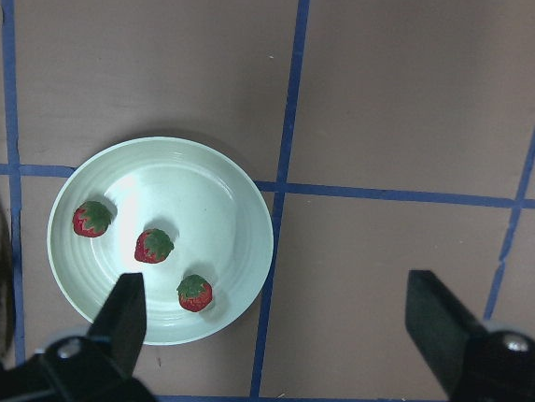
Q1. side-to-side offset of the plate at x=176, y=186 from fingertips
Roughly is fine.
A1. For the plate at x=176, y=186: 8 cm to the left.

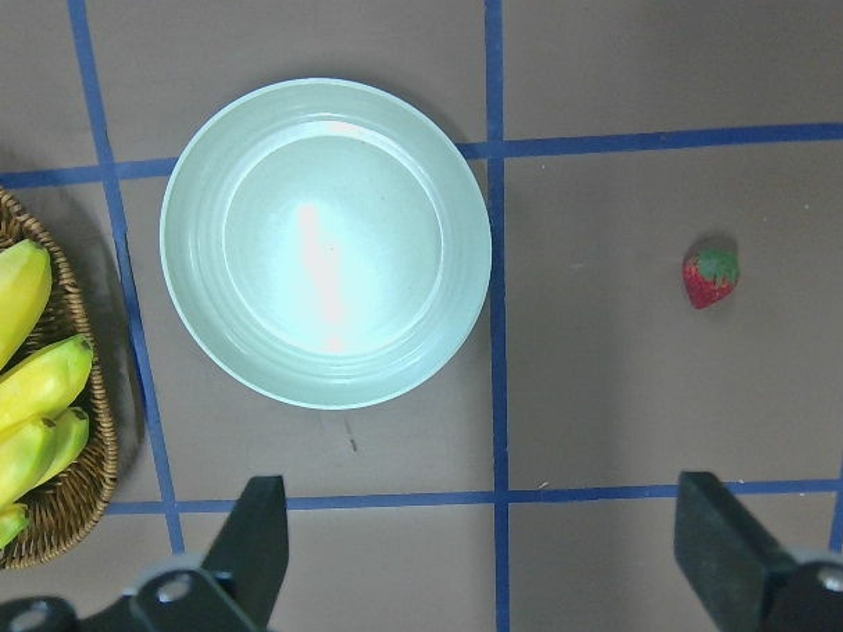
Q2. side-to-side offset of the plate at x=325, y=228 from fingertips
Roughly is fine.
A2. For the plate at x=325, y=228: 8 cm to the left.

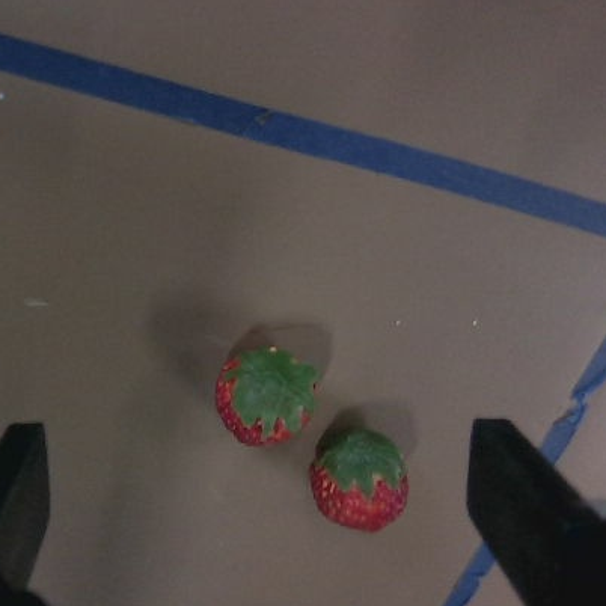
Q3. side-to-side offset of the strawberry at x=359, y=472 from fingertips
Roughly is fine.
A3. For the strawberry at x=359, y=472: 4 cm to the right.

